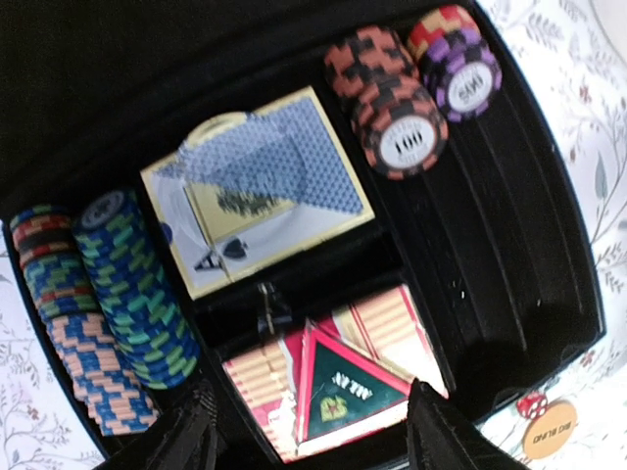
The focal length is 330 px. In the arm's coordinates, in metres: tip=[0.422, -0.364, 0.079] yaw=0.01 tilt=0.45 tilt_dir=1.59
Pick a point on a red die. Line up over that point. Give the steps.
Red die: at (532, 406)
Going straight down, the gripper lands at: (312, 348)
Error right in the image ≈ 0.132 m
Error up in the image ≈ -0.053 m
Image right, in the arm's axes = (cos(yaw), sin(yaw)) = (cos(0.01), sin(0.01)) = (1.000, 0.010)
Image up, in the arm's axes = (-sin(yaw), cos(yaw)) = (-0.010, 1.000)
Move = error right × image right + error up × image up = 0.132 × (1.000, 0.010) + (-0.053) × (-0.010, 1.000) = (0.133, -0.052) m
New position = tip + move = (0.422, -0.364) + (0.133, -0.052) = (0.555, -0.416) m
Distance to move = √(0.133² + (-0.052)²) = 0.143 m
Lined up to begin with (within 0.02 m)? 0.143 ≥ 0.02, so no
